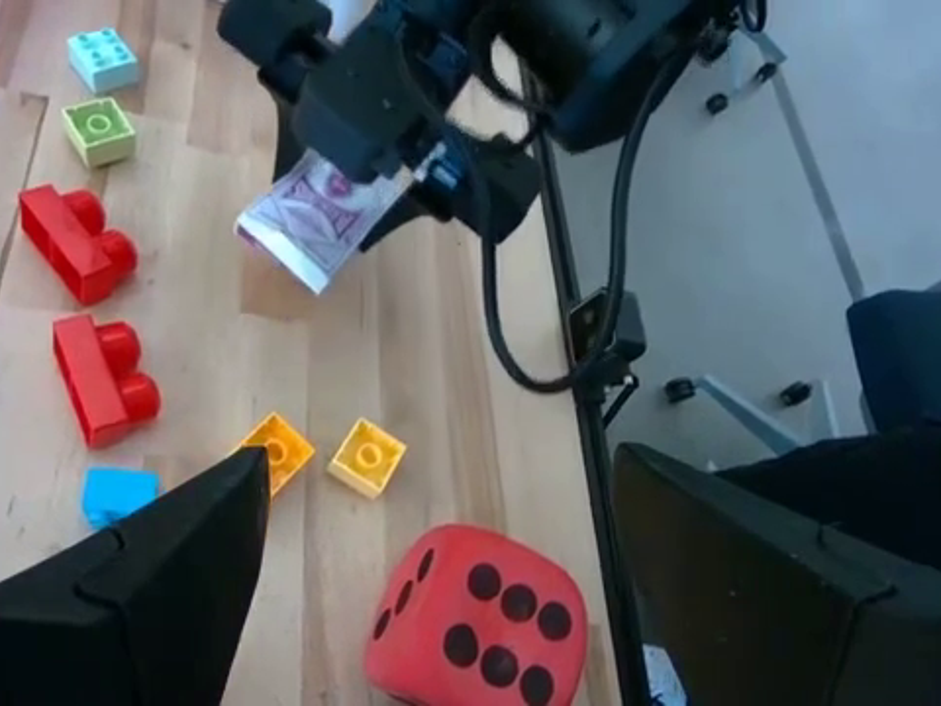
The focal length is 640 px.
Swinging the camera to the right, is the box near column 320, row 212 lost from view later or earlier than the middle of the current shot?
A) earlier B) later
A
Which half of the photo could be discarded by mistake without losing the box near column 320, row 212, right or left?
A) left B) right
B
